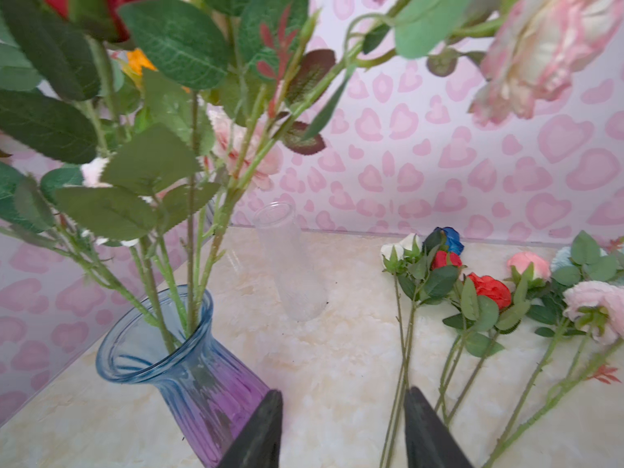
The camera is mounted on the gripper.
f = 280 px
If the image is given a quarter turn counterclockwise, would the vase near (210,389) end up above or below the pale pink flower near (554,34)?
Below.
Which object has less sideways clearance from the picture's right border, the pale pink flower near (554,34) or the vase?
The pale pink flower.
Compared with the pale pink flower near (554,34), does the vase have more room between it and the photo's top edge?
Yes.
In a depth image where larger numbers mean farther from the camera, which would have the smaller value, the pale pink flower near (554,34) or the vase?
The pale pink flower.
